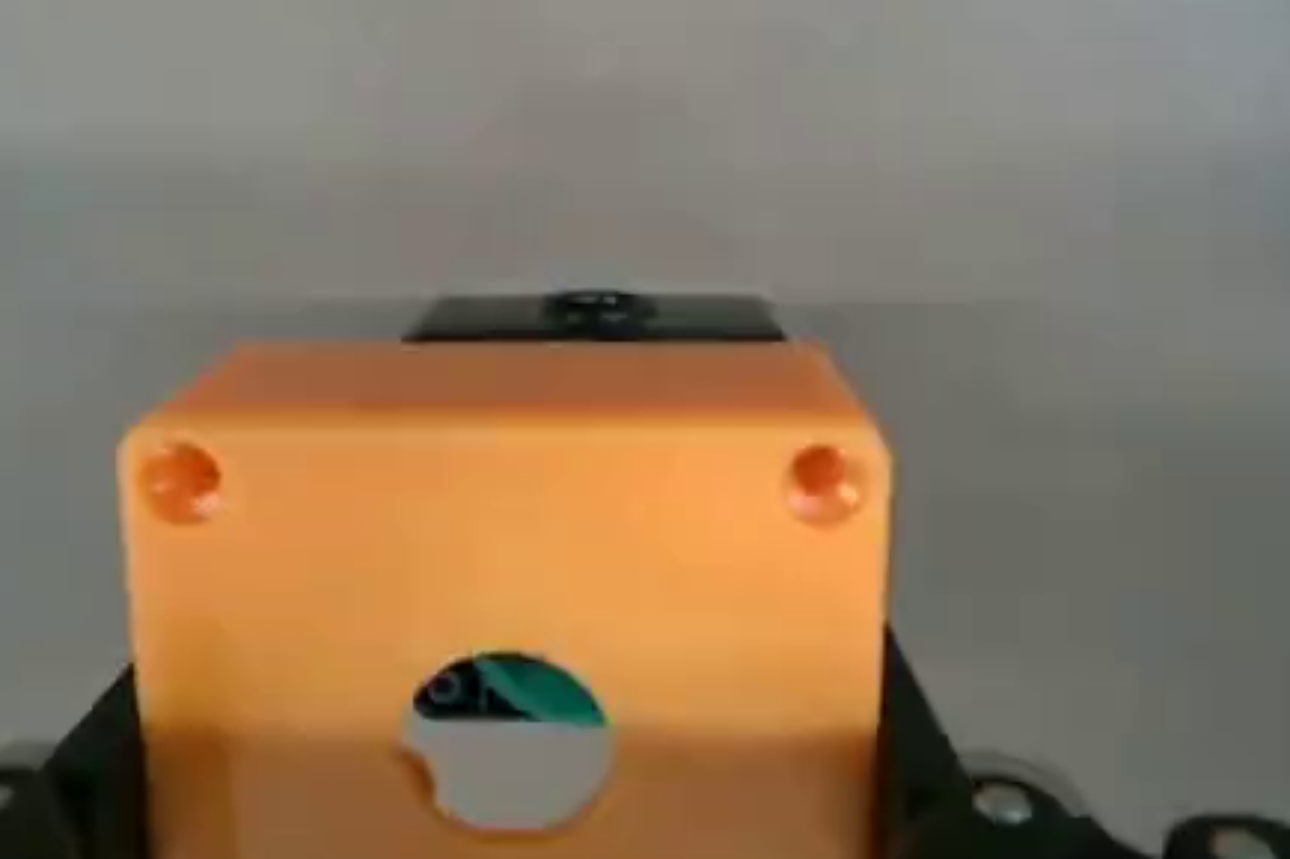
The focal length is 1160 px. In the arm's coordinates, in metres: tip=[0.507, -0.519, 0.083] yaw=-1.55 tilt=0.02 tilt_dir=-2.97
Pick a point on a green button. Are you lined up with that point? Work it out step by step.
Green button: pixel (509, 694)
Spot straight below the gripper: (535, 648)
Gap right in the picture ≈ -0.003 m
Gap up in the picture ≈ -0.004 m
Picture right, in the arm's axes = (cos(yaw), sin(yaw)) = (cos(-1.55), sin(-1.55)) = (0.021, -1.000)
Picture up, in the arm's axes = (-sin(yaw), cos(yaw)) = (1.000, 0.021)
Move = gap right × picture right + gap up × picture up = -0.003 × (0.021, -1.000) + (-0.004) × (1.000, 0.021) = (-0.004, 0.003) m
Goal = tip + move = (0.507, -0.519) + (-0.004, 0.003) = (0.503, -0.516) m
Distance to move = √((-0.004)² + 0.003²) = 0.005 m
Lined up (within 0.02 m)? 0.005 < 0.02, so yes
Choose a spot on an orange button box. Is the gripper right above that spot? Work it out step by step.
Orange button box: pixel (506, 572)
Spot straight below the gripper: (535, 648)
Gap right in the picture ≈ 0.001 m
Gap up in the picture ≈ 0.027 m
Picture right, in the arm's axes = (cos(yaw), sin(yaw)) = (cos(-1.55), sin(-1.55)) = (0.021, -1.000)
Picture up, in the arm's axes = (-sin(yaw), cos(yaw)) = (1.000, 0.021)
Move = gap right × picture right + gap up × picture up = 0.001 × (0.021, -1.000) + 0.027 × (1.000, 0.021) = (0.027, 0.000) m
Goal = tip + move = (0.507, -0.519) + (0.027, 0.000) = (0.534, -0.519) m
Distance to move = √(0.027² + 0.000²) = 0.027 m
Lined up (within 0.02 m)? 0.027 ≥ 0.02, so no
